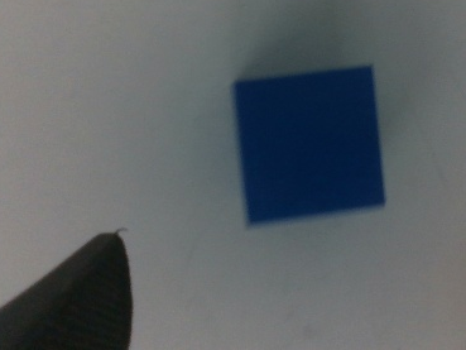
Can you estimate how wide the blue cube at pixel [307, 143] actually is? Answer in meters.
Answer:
Something like 0.051 m.
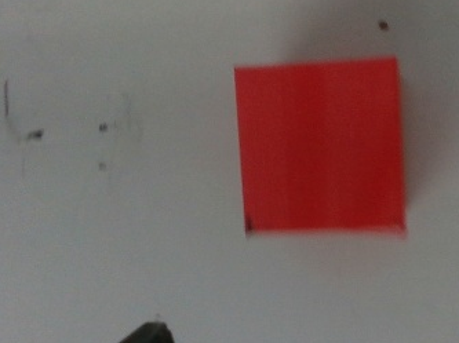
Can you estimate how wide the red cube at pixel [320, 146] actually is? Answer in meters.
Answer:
Something like 0.049 m.
